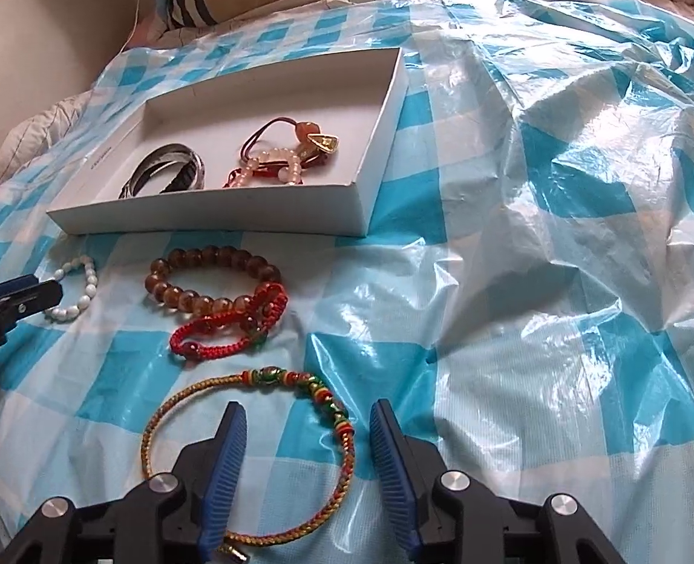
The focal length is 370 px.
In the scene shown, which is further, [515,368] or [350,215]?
[350,215]

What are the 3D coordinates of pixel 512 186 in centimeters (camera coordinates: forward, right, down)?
(15.5, 7.6, -4.5)

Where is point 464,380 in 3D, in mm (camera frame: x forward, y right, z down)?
(123, 42, 33)

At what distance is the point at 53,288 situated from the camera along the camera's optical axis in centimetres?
19.6

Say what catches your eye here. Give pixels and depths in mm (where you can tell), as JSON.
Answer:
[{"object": "red cord bracelet", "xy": [213, 331]}, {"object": "woven multicolour cord bracelet", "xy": [271, 373]}, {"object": "crinkled blue-checked plastic sheet", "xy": [607, 158], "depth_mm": 158}, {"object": "amber bead bracelet", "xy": [208, 255]}]

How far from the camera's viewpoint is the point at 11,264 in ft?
0.912

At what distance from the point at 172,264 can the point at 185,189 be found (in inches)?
3.30

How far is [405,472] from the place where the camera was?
3.13 inches

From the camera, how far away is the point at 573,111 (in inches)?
7.10

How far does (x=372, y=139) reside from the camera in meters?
0.184

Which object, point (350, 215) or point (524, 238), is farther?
point (350, 215)

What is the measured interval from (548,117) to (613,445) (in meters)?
0.171

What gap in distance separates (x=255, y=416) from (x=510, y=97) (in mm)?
213

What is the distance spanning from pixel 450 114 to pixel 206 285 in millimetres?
191

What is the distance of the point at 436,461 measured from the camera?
8.4 centimetres

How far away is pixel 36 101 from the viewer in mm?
655

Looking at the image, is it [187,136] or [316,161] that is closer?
[316,161]

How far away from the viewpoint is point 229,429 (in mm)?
97
